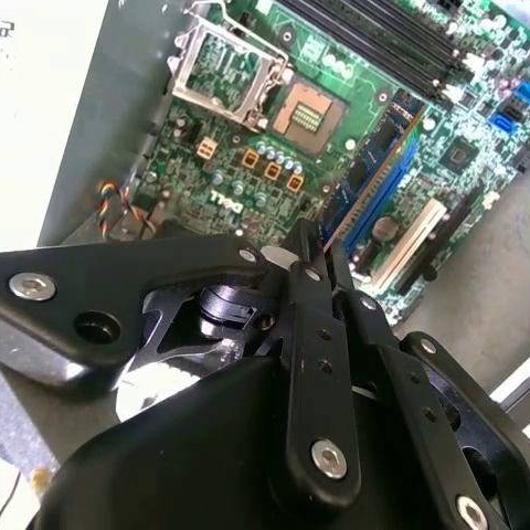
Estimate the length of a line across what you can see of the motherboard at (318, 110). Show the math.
True span ≈ 25.0 cm
Endpoints: (178, 53), (504, 187)
Span in the image = √((504 - 178)² + (187 - 53)²) = 352 px
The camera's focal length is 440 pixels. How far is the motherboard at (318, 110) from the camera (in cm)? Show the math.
Depth = focal length × true span / span in the image = 440 × 25.0 / 352 = 31.2 cm
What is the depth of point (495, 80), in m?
0.294
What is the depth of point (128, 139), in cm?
27.2
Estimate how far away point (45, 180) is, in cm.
17.9
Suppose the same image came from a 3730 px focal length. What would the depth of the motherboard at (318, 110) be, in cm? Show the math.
Depth = focal length × true span / span in the image = 3730 × 25.0 / 352 = 264.9 cm
